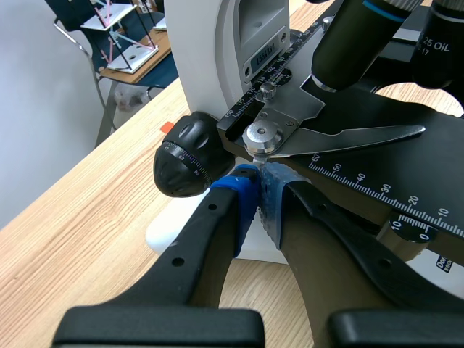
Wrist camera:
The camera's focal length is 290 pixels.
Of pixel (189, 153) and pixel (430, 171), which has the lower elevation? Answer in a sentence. It's pixel (189, 153).
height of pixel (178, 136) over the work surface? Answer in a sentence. Its height is 14.8 cm.
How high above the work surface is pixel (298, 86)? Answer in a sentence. Its height is 18.6 cm.
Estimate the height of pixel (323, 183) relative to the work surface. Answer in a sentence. Its height is 17.9 cm.
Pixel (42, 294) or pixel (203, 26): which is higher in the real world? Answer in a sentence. Pixel (203, 26) is higher.
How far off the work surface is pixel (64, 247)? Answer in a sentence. Its height is 0.0 cm.
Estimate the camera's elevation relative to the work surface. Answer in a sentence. It's 28.4 cm up.
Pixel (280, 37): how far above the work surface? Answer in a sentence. It's 18.1 cm up.
